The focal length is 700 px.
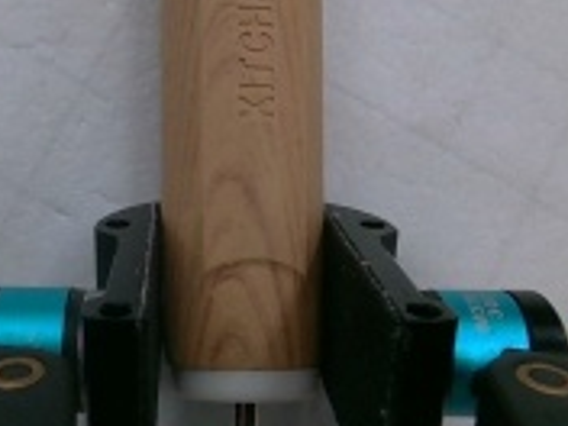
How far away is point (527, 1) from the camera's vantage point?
0.124m

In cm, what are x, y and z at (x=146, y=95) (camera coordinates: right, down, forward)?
(-2.2, -1.9, 11.0)

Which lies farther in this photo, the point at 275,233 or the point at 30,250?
the point at 30,250

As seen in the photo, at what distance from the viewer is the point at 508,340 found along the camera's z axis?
0.075 meters

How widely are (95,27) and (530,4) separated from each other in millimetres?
72

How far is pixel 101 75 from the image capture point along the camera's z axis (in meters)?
0.109

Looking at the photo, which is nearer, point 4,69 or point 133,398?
point 133,398

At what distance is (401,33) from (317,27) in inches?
1.26

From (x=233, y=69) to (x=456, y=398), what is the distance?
0.144ft

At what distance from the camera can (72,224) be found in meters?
0.106

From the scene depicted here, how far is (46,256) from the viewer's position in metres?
0.105

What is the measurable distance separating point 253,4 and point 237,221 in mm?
26

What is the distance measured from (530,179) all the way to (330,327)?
52 millimetres

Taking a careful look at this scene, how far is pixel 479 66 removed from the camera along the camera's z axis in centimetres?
12.1

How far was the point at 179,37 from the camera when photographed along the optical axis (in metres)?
0.086

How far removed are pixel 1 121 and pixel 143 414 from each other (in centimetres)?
5.8

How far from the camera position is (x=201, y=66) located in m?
0.083

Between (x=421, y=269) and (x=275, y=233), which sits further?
(x=421, y=269)

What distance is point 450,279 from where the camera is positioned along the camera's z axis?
11.7 centimetres

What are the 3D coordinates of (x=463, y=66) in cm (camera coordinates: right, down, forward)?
(2.8, -2.4, 12.0)

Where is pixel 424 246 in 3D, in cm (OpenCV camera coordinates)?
(2.2, 0.5, 11.7)

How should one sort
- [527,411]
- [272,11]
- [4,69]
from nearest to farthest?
[527,411] → [272,11] → [4,69]

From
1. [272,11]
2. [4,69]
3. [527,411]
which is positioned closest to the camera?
[527,411]
